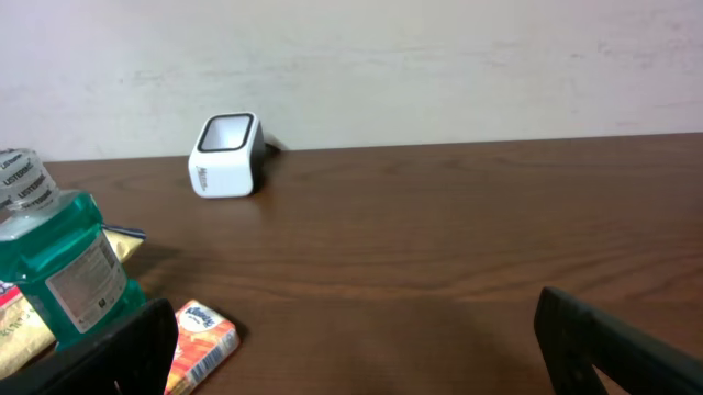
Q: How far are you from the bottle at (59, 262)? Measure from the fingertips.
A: 0.248 m
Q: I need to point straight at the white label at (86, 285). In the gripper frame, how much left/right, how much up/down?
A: 0.196 m to the left, then 0.099 m down
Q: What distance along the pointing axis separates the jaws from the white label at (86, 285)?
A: 0.138 m
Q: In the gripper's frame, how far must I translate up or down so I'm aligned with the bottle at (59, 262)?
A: 0.072 m down
